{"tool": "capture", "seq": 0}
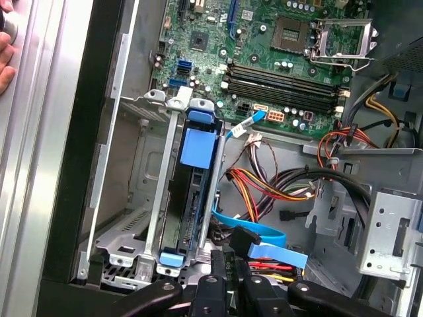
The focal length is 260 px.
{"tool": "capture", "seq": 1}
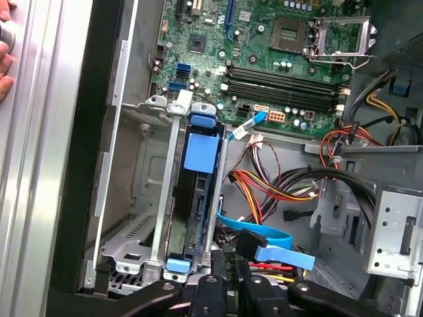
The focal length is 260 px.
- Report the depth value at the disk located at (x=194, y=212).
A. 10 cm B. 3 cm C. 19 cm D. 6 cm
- C
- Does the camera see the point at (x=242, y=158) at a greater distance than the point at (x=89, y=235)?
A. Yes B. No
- A
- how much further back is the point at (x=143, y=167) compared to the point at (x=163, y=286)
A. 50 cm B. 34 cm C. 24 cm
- C
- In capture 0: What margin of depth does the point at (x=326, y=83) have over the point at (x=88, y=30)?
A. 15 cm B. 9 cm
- A
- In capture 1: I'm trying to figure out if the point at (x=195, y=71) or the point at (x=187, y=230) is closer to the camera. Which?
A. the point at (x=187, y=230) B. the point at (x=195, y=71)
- A
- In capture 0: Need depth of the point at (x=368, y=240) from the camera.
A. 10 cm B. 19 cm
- B
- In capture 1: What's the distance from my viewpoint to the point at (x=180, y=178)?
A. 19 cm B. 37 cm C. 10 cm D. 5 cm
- A
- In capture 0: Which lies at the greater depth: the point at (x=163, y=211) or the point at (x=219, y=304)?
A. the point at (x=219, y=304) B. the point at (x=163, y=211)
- B
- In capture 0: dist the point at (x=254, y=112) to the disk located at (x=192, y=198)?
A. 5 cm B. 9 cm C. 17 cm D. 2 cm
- C
